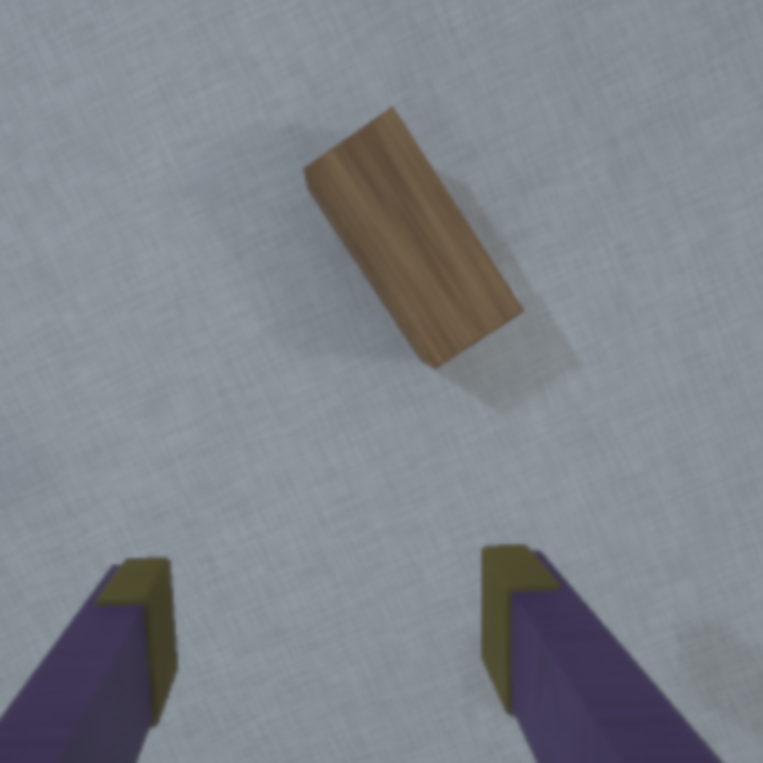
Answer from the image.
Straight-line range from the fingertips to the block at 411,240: 10.6 centimeters.
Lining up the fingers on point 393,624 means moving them 2.7 centimeters right and 6.0 centimeters down.
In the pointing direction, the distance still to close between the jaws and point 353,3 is 10.3 centimeters.
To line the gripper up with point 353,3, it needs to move 1.0 centimeters right.
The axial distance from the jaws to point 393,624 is 9.3 centimeters.
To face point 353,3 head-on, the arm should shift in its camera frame up.
